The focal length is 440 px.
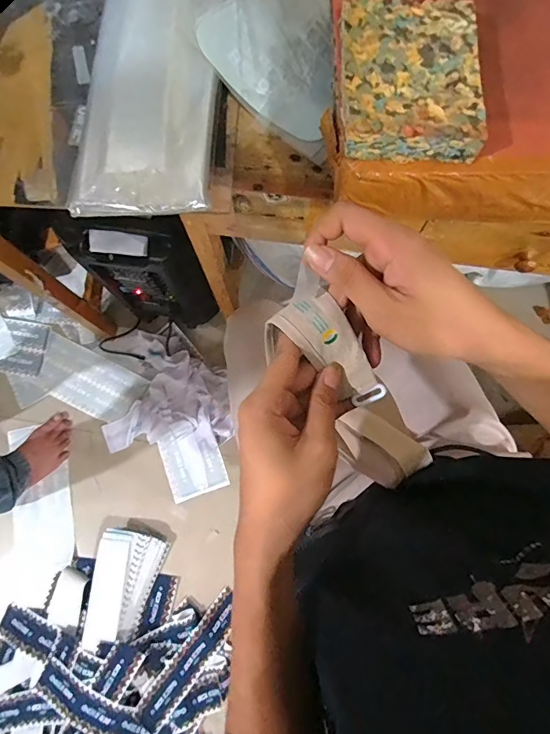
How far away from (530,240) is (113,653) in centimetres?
118.2

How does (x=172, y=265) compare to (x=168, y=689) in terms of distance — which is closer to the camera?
(x=172, y=265)

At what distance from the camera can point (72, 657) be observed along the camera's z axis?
1.04 metres

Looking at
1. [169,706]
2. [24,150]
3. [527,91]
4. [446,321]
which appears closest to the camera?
[446,321]

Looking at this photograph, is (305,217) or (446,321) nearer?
(446,321)

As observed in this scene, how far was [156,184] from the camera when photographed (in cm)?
46.7

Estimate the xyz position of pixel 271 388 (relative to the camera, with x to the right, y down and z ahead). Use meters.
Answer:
(-0.002, 0.014, 0.286)

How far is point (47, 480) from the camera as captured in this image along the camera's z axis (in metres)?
1.19

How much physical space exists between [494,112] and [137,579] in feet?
3.80

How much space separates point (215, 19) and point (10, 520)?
120.2cm

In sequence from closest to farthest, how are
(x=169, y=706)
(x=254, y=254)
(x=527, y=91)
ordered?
(x=527, y=91), (x=254, y=254), (x=169, y=706)

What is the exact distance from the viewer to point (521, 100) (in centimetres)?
36.4

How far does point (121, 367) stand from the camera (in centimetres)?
124.3

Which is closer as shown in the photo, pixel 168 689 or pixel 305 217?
pixel 305 217

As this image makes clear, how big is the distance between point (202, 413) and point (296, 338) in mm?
896

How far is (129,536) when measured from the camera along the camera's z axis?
3.547 ft

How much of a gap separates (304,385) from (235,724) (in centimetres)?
23.4

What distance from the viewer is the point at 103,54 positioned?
530 millimetres

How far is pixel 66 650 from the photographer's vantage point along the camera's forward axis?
105.2 centimetres

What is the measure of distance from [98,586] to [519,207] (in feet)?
3.81

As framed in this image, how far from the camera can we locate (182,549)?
1.15 metres

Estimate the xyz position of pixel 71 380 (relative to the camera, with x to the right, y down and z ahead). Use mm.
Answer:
(-570, 36, 1250)

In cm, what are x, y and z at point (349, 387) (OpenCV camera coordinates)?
(5.5, 1.5, 32.4)
